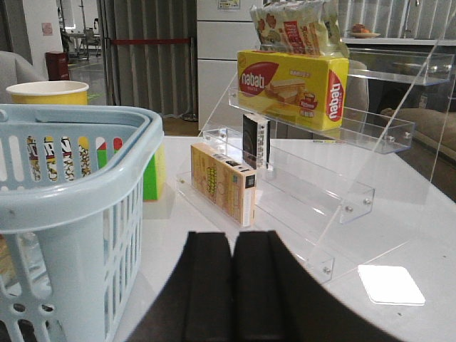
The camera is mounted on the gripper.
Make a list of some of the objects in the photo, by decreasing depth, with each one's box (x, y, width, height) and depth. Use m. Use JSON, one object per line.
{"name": "green and yellow box", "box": [97, 139, 69, 63], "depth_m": 0.565}
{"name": "yellow paper cup", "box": [6, 81, 83, 24], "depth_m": 0.527}
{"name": "light brown box", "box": [191, 142, 65, 85], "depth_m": 0.501}
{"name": "plastic snack bag", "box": [250, 0, 98, 57], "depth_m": 0.482}
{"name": "yellow nabati box", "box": [238, 51, 110, 79], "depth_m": 0.467}
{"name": "light blue plastic basket", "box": [0, 105, 163, 237], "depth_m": 0.405}
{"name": "plastic snack bag", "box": [26, 135, 64, 46], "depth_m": 0.395}

